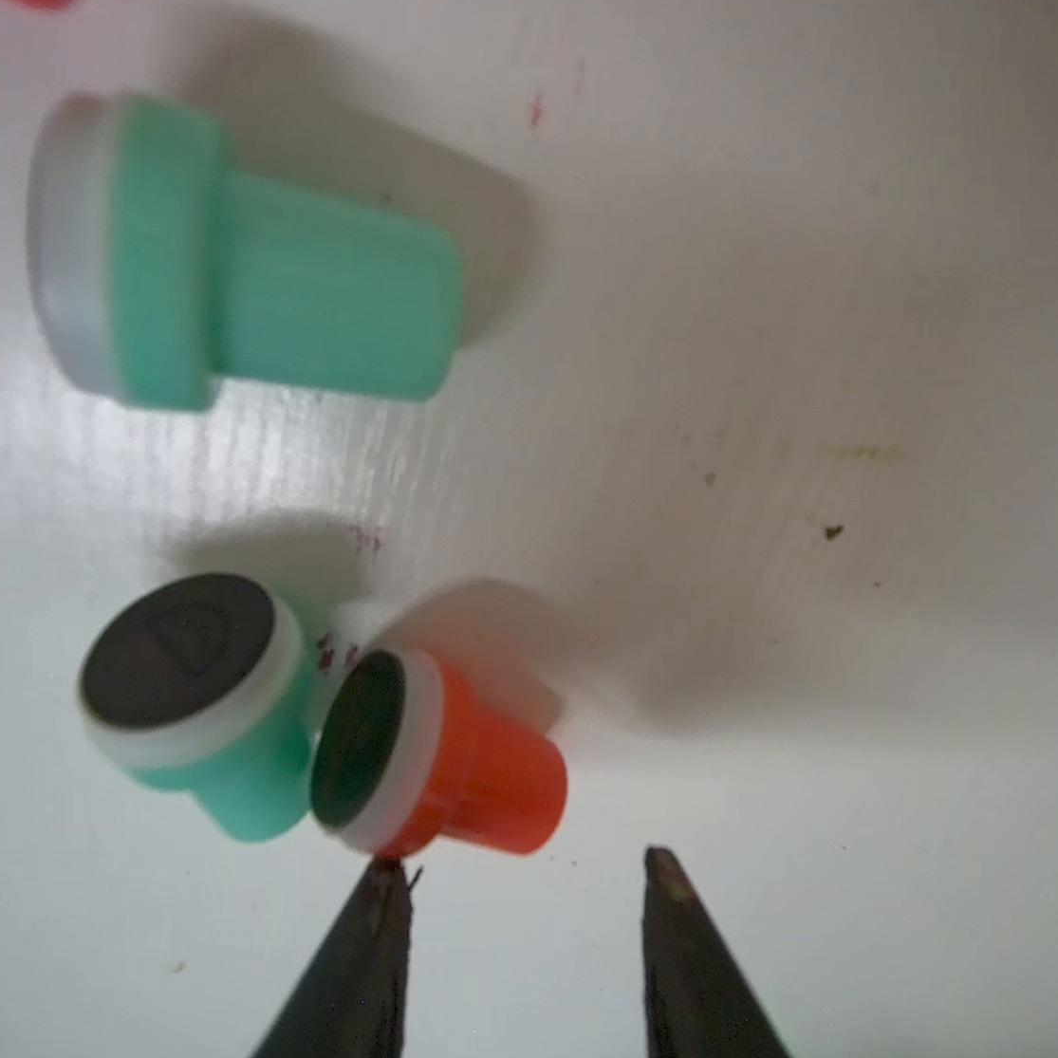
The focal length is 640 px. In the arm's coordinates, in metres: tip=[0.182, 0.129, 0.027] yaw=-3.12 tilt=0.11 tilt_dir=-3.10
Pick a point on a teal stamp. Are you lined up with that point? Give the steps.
Teal stamp: pixel (199, 702)
Where the gripper would land: (521, 846)
Gap right in the image ≈ -0.039 m
Gap up in the image ≈ 0.037 m
Image right, in the arm's axes = (cos(yaw), sin(yaw)) = (cos(-3.12), sin(-3.12)) = (-1.000, -0.022)
Image up, in the arm's axes = (-sin(yaw), cos(yaw)) = (0.022, -1.000)
Move = gap right × image right + gap up × image up = -0.039 × (-1.000, -0.022) + 0.037 × (0.022, -1.000) = (0.040, -0.036) m
Target = tip + move = (0.182, 0.129) + (0.040, -0.036) = (0.222, 0.093) m
Distance to move = √(0.040² + (-0.036)²) = 0.054 m
Lined up (within 0.02 m)? 0.054 ≥ 0.02, so no
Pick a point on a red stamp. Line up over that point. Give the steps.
Red stamp: pixel (467, 763)
Where the gripper would land: (521, 846)
Gap right in the image ≈ -0.009 m
Gap up in the image ≈ 0.020 m
Image right, in the arm's axes = (cos(yaw), sin(yaw)) = (cos(-3.12), sin(-3.12)) = (-1.000, -0.022)
Image up, in the arm's axes = (-sin(yaw), cos(yaw)) = (0.022, -1.000)
Move = gap right × image right + gap up × image up = -0.009 × (-1.000, -0.022) + 0.020 × (0.022, -1.000) = (0.009, -0.020) m
Target = tip + move = (0.182, 0.129) + (0.009, -0.020) = (0.191, 0.109) m
Distance to move = √(0.009² + (-0.020)²) = 0.022 m
Lined up already (within 0.02 m)? 0.022 ≥ 0.02, so no
